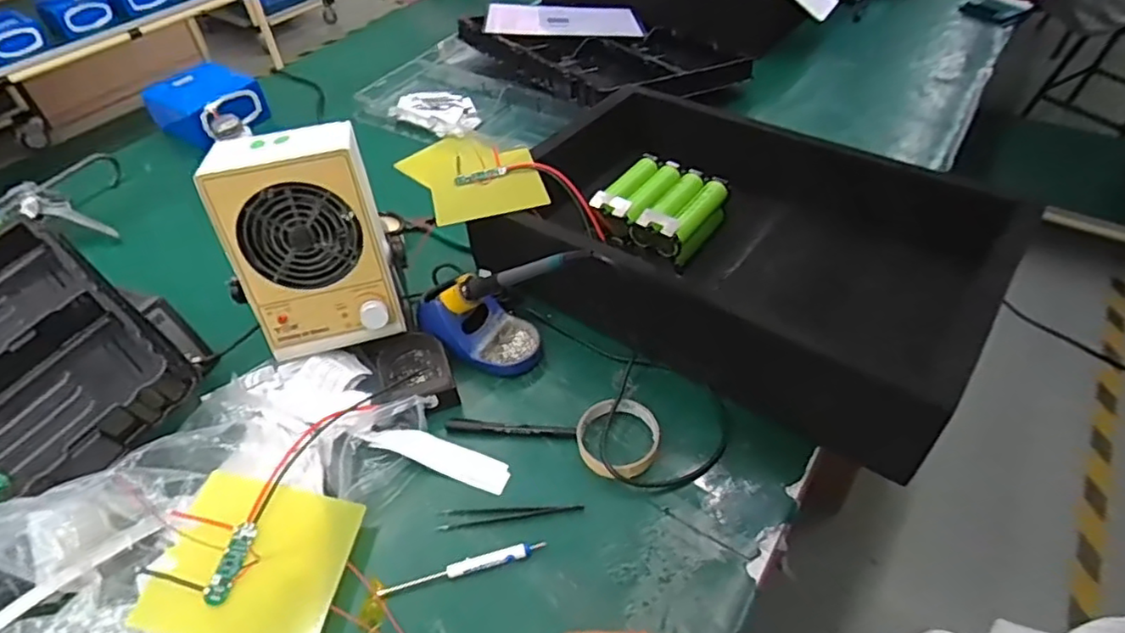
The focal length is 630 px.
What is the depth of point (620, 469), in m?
0.62
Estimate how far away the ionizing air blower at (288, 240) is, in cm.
66.0
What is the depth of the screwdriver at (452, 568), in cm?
55.1
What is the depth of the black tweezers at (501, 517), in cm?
58.5
